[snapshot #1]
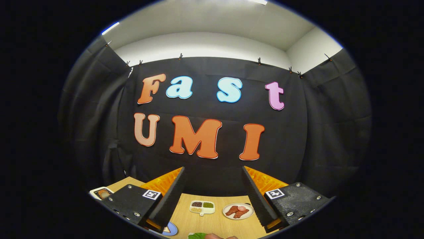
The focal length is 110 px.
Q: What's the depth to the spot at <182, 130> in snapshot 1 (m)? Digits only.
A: 0.719
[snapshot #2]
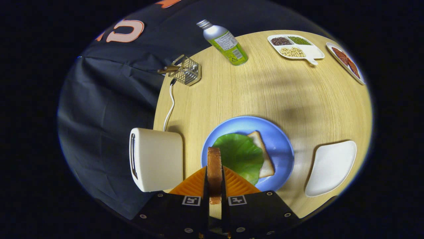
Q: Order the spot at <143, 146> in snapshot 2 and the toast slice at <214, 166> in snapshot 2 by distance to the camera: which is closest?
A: toast slice at <214, 166> in snapshot 2
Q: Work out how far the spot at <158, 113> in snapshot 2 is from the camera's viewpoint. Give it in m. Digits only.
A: 0.523
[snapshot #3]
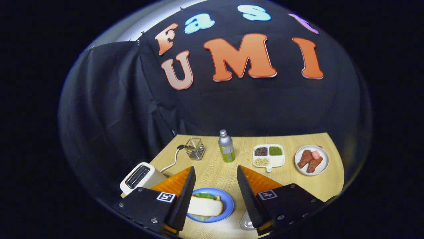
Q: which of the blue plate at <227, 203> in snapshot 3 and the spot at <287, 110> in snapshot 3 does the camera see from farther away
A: spot at <287, 110> in snapshot 3
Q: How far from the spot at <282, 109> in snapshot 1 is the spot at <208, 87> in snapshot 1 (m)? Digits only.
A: 0.580
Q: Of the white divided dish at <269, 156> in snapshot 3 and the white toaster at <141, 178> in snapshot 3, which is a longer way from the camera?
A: white divided dish
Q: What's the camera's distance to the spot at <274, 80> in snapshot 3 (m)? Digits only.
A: 0.438
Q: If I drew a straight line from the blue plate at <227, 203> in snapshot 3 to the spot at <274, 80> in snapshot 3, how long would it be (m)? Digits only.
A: 0.646
